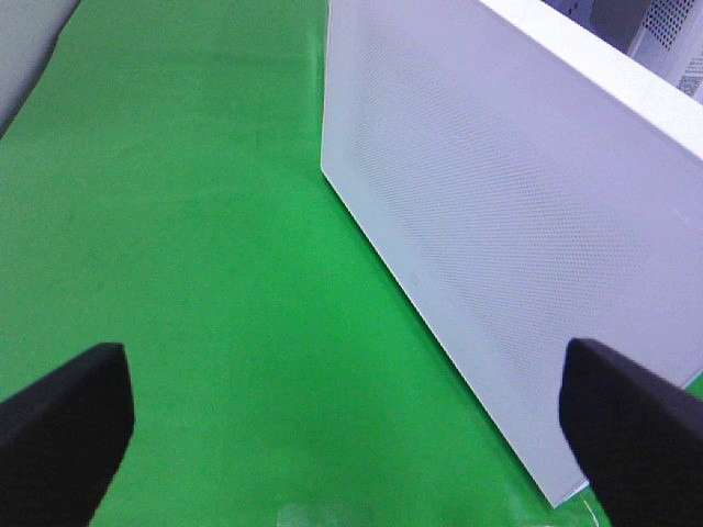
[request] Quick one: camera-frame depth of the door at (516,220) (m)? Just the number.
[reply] 0.279
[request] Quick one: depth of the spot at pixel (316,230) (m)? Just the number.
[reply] 0.465
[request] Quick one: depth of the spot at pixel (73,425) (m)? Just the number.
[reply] 0.096
